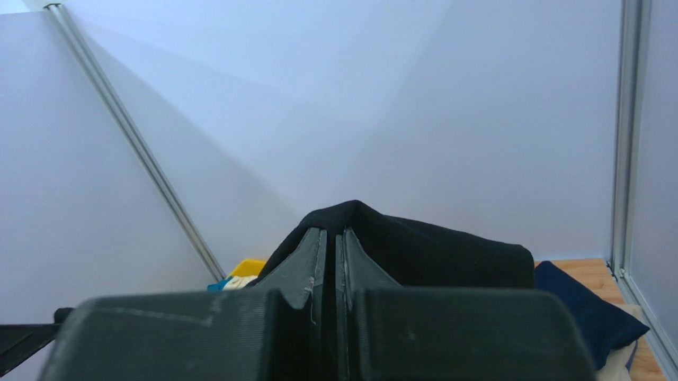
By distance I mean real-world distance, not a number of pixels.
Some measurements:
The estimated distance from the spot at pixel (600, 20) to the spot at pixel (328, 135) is 568 millimetres.
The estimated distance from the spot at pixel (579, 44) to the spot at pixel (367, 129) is 433 millimetres.
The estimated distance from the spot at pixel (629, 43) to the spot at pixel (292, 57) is 635 millimetres.
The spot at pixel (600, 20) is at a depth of 588 millimetres.
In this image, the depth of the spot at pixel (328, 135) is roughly 848 millimetres.
